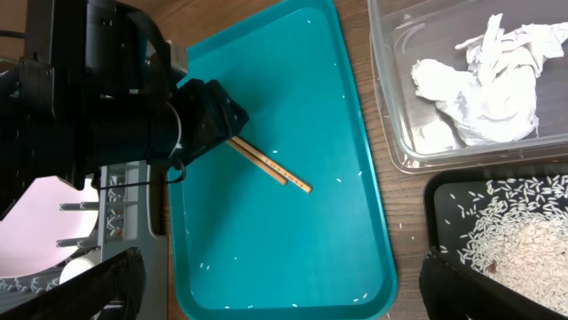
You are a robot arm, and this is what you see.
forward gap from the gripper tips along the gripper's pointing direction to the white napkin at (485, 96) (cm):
18.8
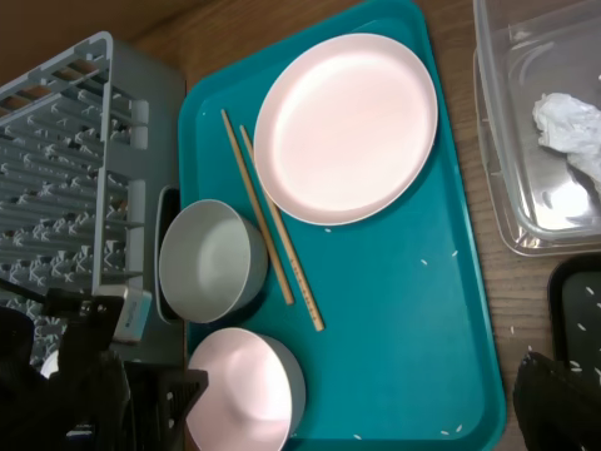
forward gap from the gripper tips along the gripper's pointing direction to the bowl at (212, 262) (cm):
31.7
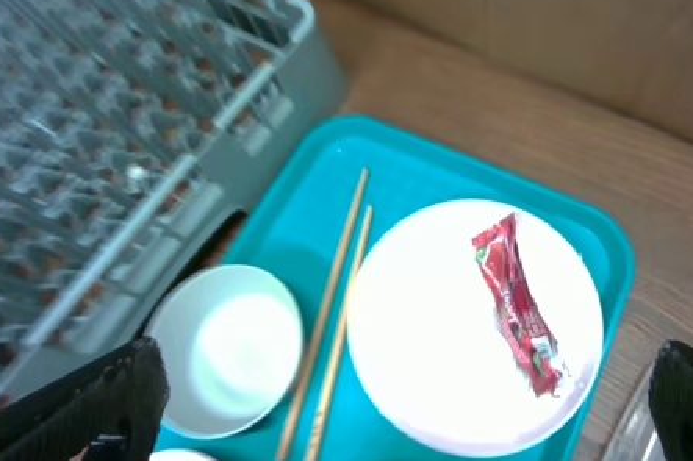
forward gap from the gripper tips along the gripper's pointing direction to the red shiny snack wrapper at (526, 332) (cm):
22.4
